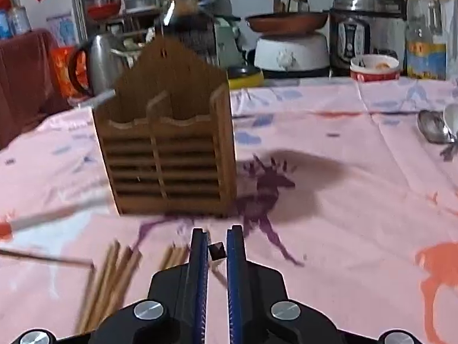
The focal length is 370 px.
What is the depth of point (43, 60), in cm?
214.0
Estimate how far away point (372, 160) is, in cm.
47.1
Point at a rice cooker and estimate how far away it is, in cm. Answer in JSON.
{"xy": [367, 16], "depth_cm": 91.2}
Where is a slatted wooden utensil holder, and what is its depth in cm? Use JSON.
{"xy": [166, 137], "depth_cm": 38.8}
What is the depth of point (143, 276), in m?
0.330
